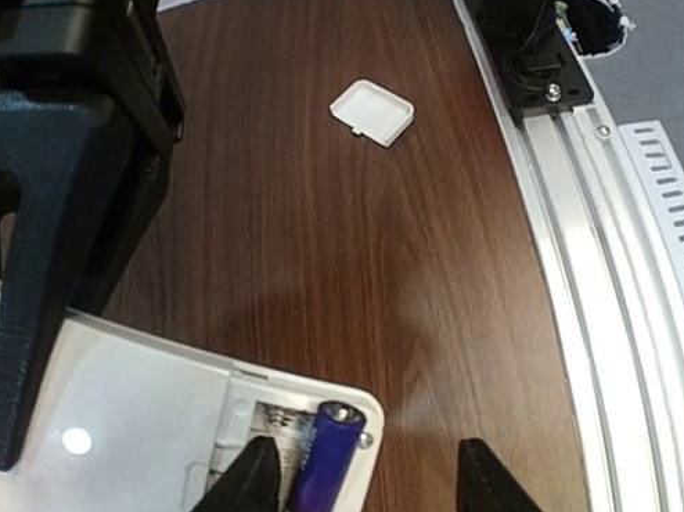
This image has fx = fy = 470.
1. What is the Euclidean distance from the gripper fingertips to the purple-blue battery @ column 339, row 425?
1.5 cm
